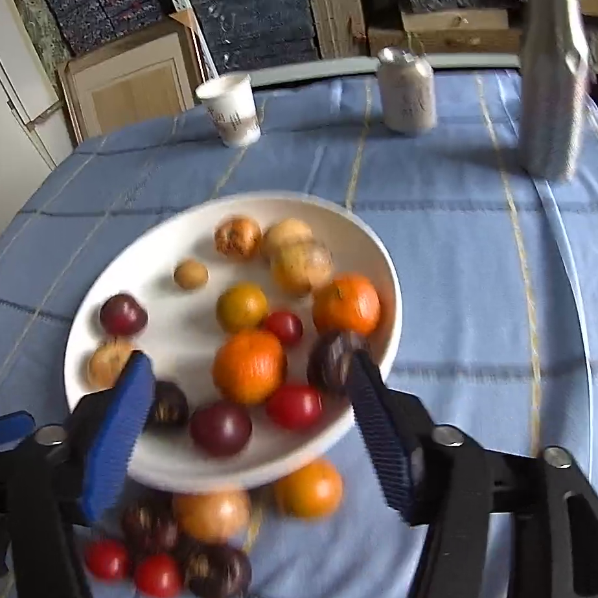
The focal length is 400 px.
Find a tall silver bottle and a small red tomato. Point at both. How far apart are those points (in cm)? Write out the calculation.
Tall silver bottle: pixel (553, 58), depth ≈ 23.2 cm
Small red tomato: pixel (294, 407), depth ≈ 21.0 cm
Difference across the image ≈ 33.8 cm
Depth difference = 23.2 − 21.0 = 2.2 cm
Total distance = √(difference across the image² + depth difference²) = √(33.8² + 2.2²) = 33.9 cm
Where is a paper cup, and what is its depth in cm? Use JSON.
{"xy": [229, 102], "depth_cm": 47.2}
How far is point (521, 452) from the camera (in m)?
0.17
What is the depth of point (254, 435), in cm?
22.7
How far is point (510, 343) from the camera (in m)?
0.22
